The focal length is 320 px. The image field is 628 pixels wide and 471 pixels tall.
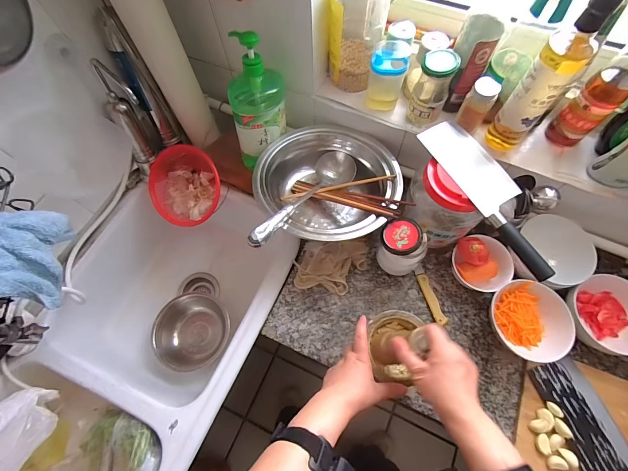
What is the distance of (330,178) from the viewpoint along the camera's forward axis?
2.295ft

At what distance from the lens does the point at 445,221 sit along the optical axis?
0.591 m

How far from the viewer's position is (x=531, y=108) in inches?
19.35

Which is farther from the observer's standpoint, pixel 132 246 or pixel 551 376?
pixel 132 246

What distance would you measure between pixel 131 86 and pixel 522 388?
35.39 inches

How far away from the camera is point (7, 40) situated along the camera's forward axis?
0.374 metres

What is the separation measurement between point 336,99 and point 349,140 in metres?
0.094

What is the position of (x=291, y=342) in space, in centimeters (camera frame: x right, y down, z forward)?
(-4.3, 20.2, 60.8)

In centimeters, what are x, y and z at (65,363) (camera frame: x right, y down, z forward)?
(-46.1, 23.8, 59.7)

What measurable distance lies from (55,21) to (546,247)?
3.018 ft

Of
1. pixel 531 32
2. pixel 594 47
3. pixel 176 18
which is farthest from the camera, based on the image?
pixel 176 18

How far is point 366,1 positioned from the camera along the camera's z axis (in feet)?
1.893

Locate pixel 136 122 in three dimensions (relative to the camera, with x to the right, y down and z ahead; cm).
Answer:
(-35.1, -22.5, 63.8)

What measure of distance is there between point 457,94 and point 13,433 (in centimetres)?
91.4

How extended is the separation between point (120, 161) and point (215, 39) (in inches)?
12.59

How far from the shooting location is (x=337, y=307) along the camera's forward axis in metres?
0.629

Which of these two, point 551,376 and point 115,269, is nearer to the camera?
point 551,376

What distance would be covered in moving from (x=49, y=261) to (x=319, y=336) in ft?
1.432

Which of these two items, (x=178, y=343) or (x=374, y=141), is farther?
(x=178, y=343)

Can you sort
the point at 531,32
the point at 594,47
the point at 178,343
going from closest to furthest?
the point at 594,47 → the point at 531,32 → the point at 178,343

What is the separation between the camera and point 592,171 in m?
0.547

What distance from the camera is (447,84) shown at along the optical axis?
1.804 feet

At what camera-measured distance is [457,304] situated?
24.77 inches
